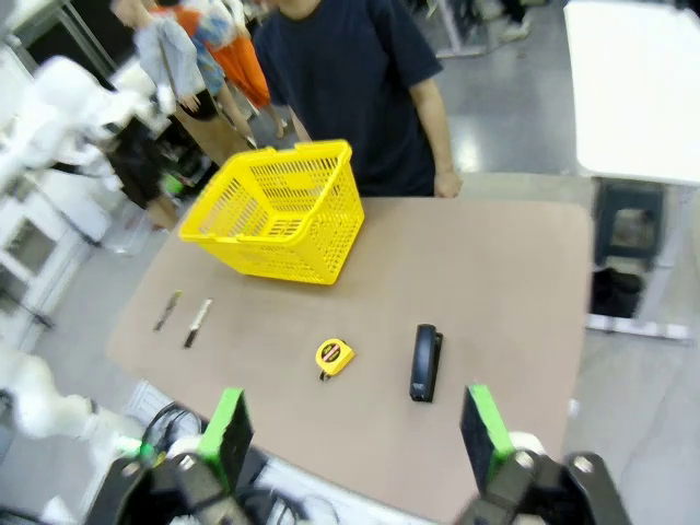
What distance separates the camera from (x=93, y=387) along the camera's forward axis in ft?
7.720

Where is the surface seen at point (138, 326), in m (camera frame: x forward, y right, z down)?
(1.009, -0.600, 0.151)

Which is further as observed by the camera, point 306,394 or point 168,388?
point 168,388

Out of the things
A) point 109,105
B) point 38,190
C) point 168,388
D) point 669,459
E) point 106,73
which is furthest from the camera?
point 106,73

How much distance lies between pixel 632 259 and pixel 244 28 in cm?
291.4

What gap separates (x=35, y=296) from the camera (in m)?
3.090

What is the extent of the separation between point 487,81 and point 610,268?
1899 millimetres

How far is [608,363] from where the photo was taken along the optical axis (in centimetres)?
126.8

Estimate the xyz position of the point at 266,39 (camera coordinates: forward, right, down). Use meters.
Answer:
(0.824, -0.202, -0.559)

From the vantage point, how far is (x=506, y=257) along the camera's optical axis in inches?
26.54

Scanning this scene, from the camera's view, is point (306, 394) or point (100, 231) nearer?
point (306, 394)

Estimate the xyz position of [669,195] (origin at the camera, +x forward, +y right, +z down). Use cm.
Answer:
(136.9, 145.9, -35.6)

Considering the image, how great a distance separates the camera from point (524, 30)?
9.288 feet

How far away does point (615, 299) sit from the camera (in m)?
1.326

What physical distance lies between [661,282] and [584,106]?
63.7cm

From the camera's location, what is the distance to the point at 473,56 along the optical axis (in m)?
2.949

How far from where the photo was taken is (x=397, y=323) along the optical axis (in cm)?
69.1

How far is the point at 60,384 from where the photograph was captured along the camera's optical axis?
256.7 cm

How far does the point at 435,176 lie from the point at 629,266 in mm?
1072

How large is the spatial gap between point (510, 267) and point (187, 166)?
126.78 inches

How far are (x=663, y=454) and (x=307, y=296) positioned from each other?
1.341 meters

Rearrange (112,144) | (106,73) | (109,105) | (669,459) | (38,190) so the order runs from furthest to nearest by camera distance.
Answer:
(106,73) → (38,190) → (669,459) → (112,144) → (109,105)
